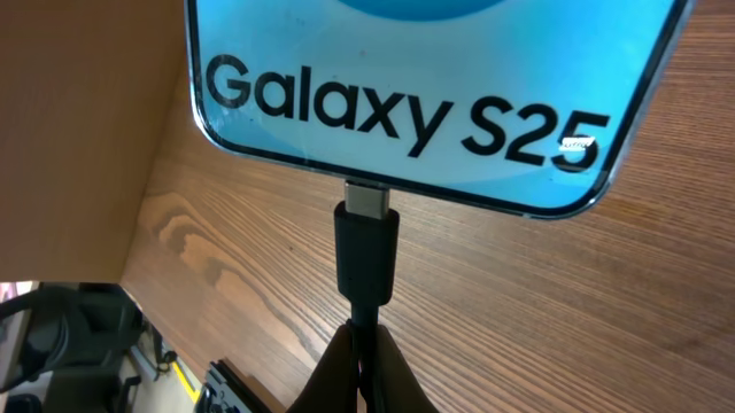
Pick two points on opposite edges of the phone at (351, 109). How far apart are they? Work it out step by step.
Actual size ≈ 6.9 cm
Edge pixels: (194, 109), (644, 109)
Size in the image = 644 - 194 = 450 px
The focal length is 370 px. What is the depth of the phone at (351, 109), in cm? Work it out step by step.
Distance from the camera = focal length * actual size / size in the image = 370 * 6.9 / 450 = 5.7 cm
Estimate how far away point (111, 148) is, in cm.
69.6
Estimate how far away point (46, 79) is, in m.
0.595
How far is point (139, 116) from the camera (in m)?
0.713
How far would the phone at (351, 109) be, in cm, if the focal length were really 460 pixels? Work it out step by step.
Distance from the camera = focal length * actual size / size in the image = 460 * 6.9 / 450 = 7.1 cm
